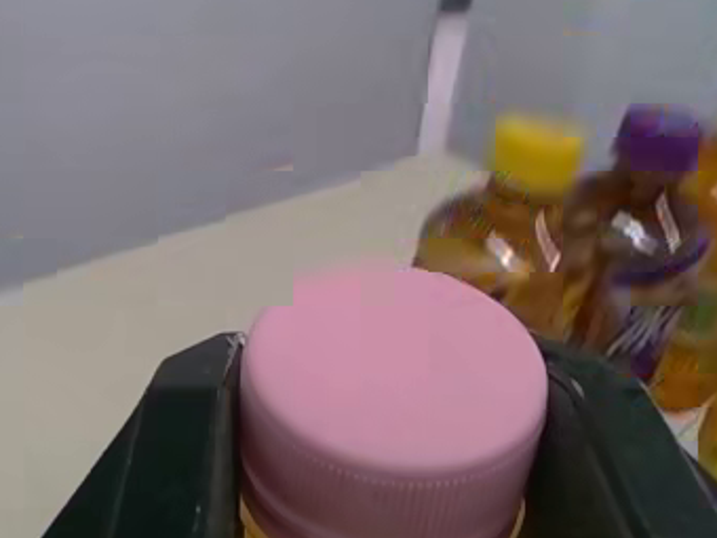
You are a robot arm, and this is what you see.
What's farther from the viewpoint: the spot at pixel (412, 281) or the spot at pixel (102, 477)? The spot at pixel (412, 281).
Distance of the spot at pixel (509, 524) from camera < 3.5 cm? No.
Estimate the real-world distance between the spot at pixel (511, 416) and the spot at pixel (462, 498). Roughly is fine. Around 1 cm.
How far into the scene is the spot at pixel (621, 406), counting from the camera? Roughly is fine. Around 8 cm.
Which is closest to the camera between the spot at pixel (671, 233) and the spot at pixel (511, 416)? The spot at pixel (511, 416).
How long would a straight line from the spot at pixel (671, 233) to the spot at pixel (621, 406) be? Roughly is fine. Around 25 cm.
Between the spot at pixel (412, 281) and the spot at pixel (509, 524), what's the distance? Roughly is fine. Around 3 cm.
